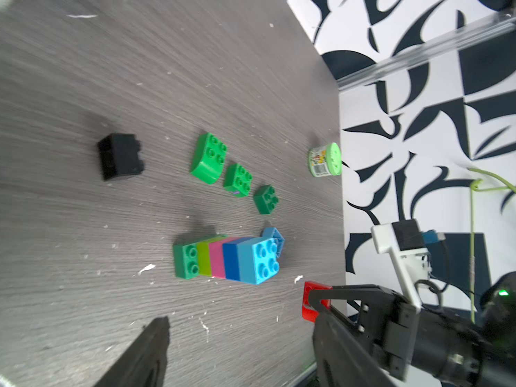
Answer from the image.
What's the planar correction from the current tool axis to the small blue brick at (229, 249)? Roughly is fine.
8 mm left and 46 mm down

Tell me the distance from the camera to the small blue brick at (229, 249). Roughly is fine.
212 mm

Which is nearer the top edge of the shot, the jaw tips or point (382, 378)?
the jaw tips

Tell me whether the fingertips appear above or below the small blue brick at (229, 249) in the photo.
below

